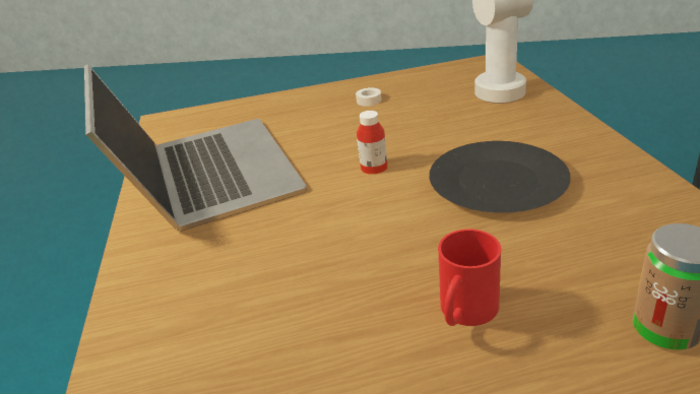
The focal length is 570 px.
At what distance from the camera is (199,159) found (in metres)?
1.057

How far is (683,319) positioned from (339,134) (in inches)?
27.60

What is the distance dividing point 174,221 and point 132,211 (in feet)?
0.402

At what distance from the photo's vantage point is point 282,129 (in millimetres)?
1158

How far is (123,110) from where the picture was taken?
3.435 feet

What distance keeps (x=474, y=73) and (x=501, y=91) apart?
7.26 inches

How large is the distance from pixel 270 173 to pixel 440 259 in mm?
441

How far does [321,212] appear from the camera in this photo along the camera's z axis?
0.888 meters

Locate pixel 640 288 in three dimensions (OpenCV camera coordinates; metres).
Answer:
(0.310, 0.098, 0.591)

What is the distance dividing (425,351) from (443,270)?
93 millimetres

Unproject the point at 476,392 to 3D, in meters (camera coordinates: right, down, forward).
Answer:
(0.131, 0.201, 0.579)

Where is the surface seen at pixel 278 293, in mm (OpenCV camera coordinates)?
(-92, 126, 742)

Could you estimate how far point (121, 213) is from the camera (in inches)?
37.58

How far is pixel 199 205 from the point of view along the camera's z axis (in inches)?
36.33

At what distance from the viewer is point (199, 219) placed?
892mm

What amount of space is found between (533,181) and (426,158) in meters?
0.195

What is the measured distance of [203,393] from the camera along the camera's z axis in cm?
62.3

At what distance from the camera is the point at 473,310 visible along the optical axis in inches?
25.23
